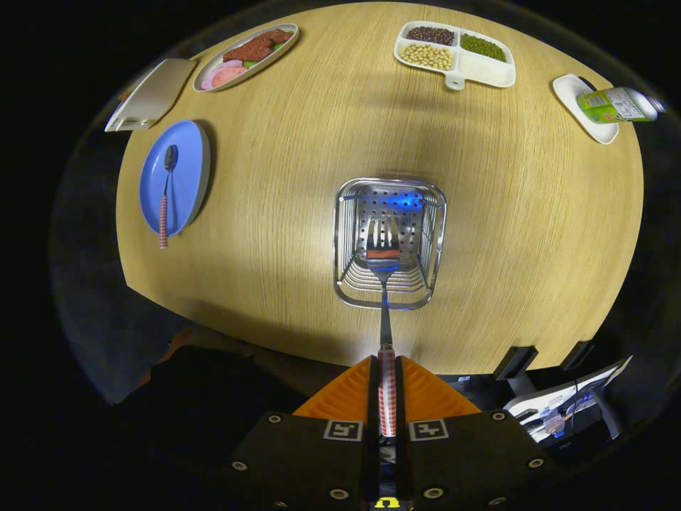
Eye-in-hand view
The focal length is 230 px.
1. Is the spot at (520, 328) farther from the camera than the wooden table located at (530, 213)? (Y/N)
Y
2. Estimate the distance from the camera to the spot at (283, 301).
The depth is 31.3 cm.
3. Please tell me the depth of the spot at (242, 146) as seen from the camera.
Around 25.7 cm.
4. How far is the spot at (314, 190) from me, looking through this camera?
Approximately 25.5 cm.
